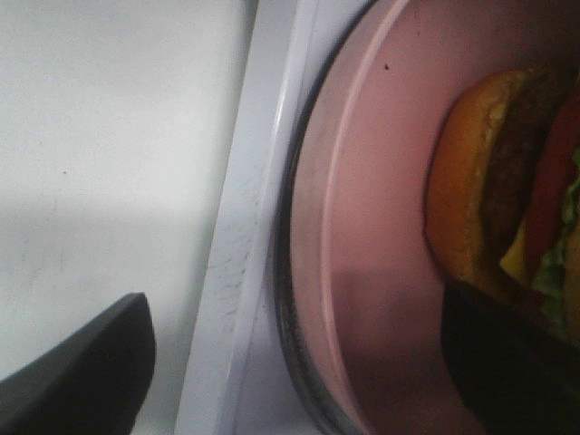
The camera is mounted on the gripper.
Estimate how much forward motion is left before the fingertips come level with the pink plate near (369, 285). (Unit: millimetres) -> 56 mm from the fingertips.
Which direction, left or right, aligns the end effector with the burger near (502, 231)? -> The burger near (502, 231)? right.
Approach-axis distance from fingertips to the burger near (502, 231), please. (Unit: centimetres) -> Around 4.8 cm forward.
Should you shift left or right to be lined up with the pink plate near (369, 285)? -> It's right for the pink plate near (369, 285).
